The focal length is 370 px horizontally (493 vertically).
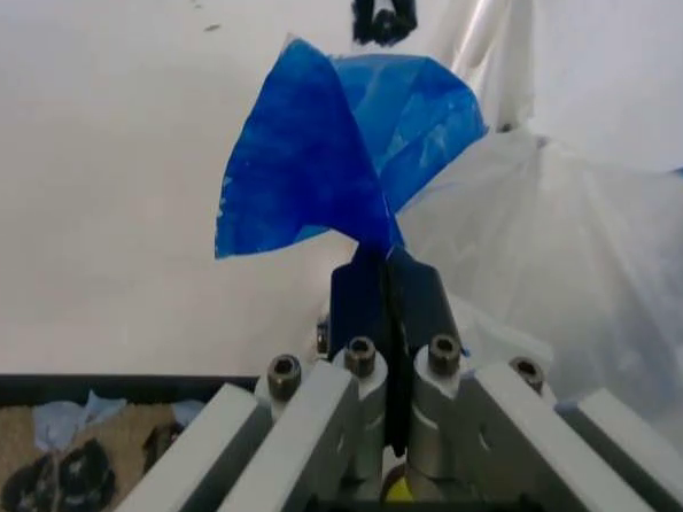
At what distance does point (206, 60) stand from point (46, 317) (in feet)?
1.083

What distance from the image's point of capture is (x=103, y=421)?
54.0cm

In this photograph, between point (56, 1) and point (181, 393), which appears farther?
point (181, 393)

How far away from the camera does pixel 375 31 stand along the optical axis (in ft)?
1.104

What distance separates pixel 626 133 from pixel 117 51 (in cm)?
64.8

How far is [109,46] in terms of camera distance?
343 mm

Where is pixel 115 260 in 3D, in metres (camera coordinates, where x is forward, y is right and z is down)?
(0.445, -0.269, 0.004)

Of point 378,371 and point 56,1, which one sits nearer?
point 378,371

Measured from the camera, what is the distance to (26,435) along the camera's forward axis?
50.3 cm

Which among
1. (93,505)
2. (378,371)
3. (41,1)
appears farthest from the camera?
(93,505)

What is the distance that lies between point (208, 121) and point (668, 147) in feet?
2.127

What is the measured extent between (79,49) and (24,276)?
0.757 feet

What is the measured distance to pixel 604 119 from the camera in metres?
0.515

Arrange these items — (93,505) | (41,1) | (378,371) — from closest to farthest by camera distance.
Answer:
(378,371), (41,1), (93,505)

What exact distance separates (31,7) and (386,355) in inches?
15.43

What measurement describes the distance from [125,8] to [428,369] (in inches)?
14.56

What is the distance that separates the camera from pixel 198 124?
1.245ft

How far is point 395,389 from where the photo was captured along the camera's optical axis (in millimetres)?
99

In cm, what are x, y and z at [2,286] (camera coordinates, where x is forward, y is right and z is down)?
(44.2, -40.0, 2.7)

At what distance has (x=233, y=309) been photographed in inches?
19.89

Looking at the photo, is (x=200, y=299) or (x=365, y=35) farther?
(x=200, y=299)

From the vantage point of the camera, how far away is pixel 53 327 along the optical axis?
0.474m

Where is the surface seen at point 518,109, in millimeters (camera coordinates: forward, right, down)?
(379, 182, -113)
